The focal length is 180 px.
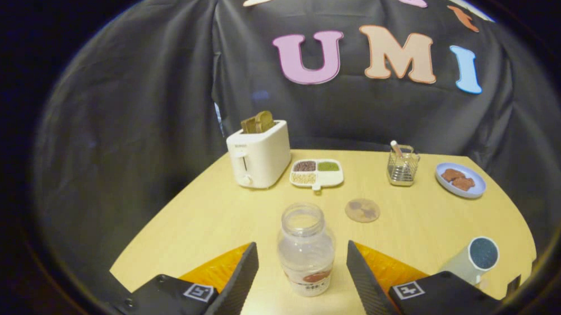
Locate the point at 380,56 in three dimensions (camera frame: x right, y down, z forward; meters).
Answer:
(0.381, -0.497, 0.568)

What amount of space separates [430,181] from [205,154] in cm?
89.6

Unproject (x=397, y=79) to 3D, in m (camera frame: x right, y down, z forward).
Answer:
(0.464, -0.396, 0.593)

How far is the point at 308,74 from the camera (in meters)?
0.697

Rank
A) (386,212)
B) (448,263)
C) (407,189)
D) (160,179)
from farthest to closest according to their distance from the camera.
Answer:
(160,179) > (407,189) > (386,212) > (448,263)

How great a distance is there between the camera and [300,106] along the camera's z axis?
0.773 meters

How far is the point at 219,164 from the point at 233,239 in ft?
1.295

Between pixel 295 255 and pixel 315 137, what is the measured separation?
72.0 centimetres

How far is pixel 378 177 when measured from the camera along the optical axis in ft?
1.546

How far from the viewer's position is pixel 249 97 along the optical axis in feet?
2.664

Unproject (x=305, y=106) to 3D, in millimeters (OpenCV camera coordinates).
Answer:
(102, -258, 766)

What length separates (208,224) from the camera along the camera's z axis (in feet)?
1.203

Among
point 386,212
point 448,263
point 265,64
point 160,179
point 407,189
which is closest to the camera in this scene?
point 448,263

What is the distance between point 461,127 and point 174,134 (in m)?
1.306

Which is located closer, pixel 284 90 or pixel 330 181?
pixel 330 181

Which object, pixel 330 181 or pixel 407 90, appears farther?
pixel 407 90

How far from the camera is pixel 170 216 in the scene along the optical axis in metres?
0.400

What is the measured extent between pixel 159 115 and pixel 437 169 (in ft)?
3.326

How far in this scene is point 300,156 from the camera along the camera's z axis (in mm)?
644

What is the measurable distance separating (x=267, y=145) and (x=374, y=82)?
54.9 centimetres

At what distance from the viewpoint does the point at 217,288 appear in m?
0.069

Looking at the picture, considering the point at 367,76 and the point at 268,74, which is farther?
the point at 268,74

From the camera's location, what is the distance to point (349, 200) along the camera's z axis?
39.1 centimetres
